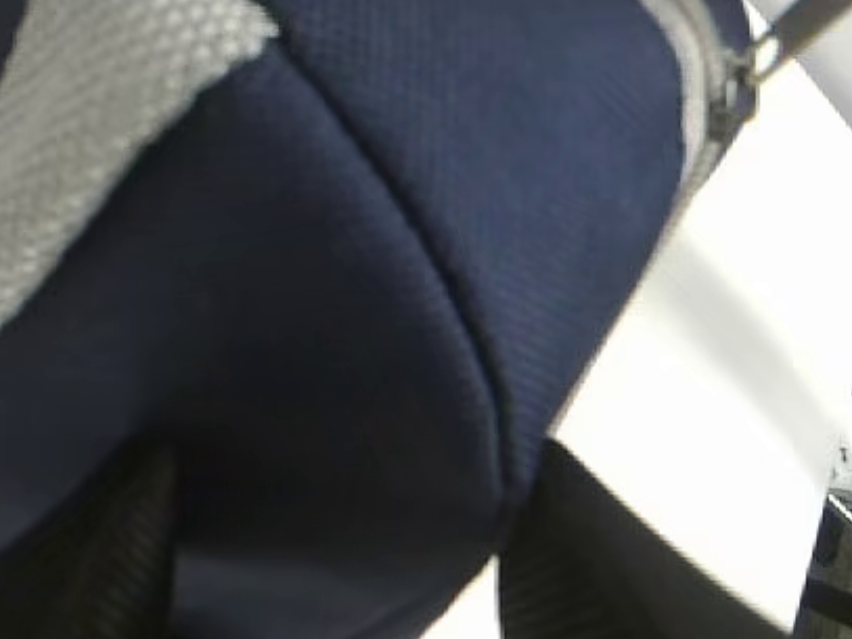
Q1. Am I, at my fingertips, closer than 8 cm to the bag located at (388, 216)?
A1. yes

